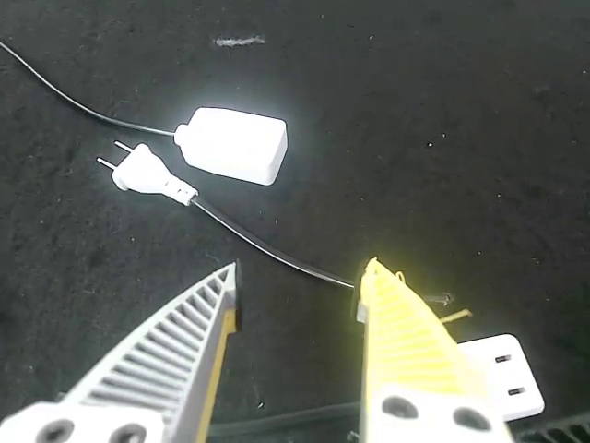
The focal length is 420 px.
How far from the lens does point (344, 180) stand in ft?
0.72

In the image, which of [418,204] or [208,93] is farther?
[208,93]

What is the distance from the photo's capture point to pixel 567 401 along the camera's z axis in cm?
17.2

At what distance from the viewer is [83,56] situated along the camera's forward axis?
25.8 centimetres

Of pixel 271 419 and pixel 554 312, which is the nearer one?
pixel 271 419

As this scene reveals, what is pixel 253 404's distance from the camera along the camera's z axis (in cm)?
16.8

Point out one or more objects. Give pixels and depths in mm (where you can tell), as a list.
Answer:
- black cord (267,247)
- loose plug (148,173): 205 mm
- black table (443,112): 244 mm
- white outlet block (230,145): 203 mm

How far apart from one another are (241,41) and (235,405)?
211mm

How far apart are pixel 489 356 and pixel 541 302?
0.05 meters

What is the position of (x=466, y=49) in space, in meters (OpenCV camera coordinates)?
(0.117, -0.106, 0.270)

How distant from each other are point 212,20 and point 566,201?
23.5 centimetres

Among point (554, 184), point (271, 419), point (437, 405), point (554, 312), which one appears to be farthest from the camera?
point (554, 184)

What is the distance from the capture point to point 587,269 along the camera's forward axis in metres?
0.20

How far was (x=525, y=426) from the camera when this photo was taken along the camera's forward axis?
16.7 centimetres

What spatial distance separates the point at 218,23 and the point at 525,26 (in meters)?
0.20

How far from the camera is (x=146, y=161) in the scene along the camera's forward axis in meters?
0.21

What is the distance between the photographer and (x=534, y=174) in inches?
8.82

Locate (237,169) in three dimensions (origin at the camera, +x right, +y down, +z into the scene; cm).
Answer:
(-2.3, -2.3, 20.7)
